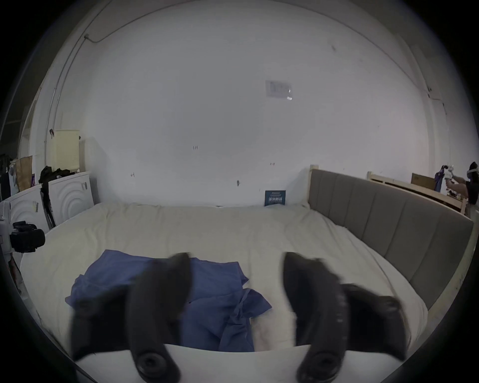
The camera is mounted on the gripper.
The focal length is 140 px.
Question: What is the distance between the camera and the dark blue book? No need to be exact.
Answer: around 45 in

